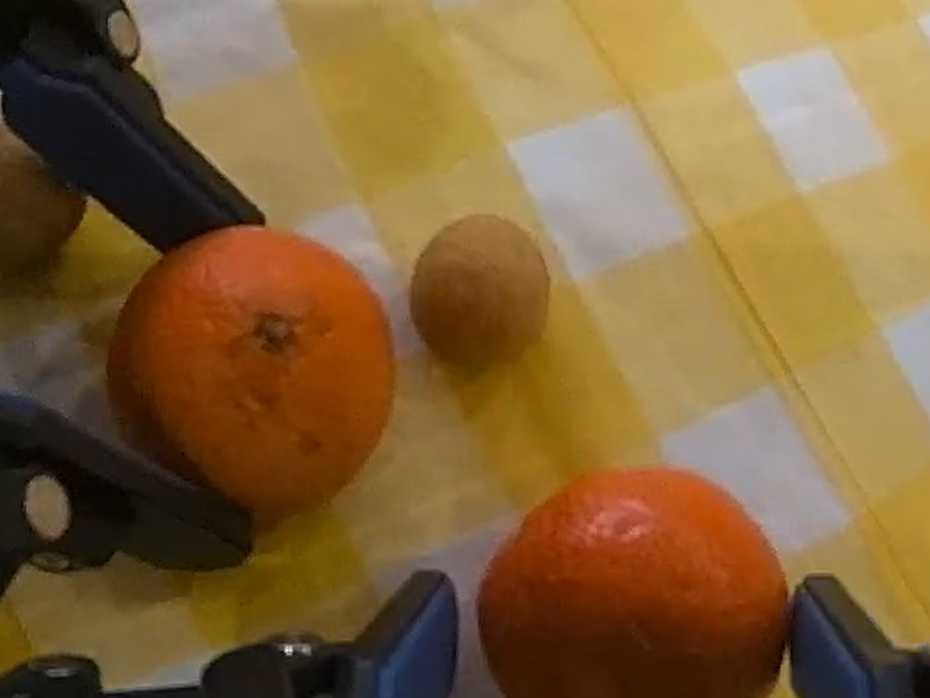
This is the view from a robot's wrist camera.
Prompt: Which is wider when you consider the real objects, the tangerine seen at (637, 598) or the small round brown longan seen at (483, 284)?
Response: tangerine

Prompt: Moving the tangerine toward the small round brown longan: up or down, as seen in the picture?
Response: up

Prompt: Keeping the camera still, which direction would the tangerine have to move to be centred left-to-right in the image? Answer left or right.
Response: left

Prompt: Which horizontal direction does the tangerine take toward the small round brown longan in this image, right or left?
Response: left

